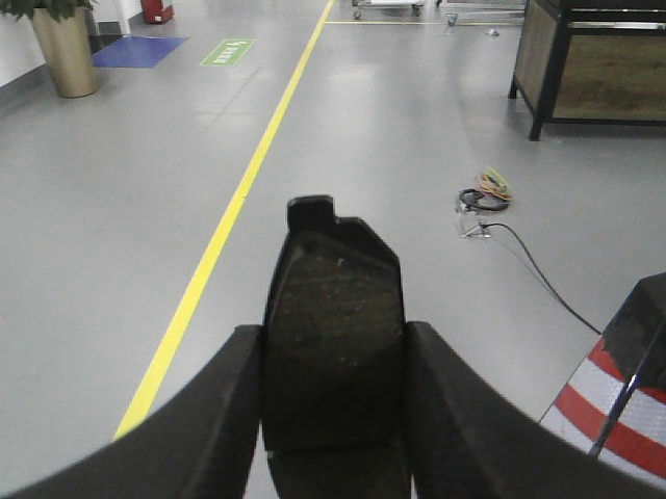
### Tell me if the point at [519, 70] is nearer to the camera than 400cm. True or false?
True.

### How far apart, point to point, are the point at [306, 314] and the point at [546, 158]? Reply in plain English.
Measured point to point, the point at [306, 314] and the point at [546, 158] are 2590mm apart.

